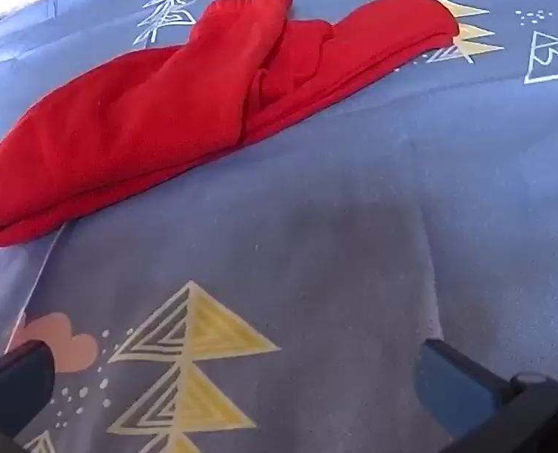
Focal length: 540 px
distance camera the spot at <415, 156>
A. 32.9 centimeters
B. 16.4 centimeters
A
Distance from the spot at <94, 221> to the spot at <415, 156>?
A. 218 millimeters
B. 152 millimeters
A
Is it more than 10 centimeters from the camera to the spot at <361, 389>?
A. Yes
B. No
A
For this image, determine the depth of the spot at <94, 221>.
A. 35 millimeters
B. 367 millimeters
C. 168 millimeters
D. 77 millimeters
B
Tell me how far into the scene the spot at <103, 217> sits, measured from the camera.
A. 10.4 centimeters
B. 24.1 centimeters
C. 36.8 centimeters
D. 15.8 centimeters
C
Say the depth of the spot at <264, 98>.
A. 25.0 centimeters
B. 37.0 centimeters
B
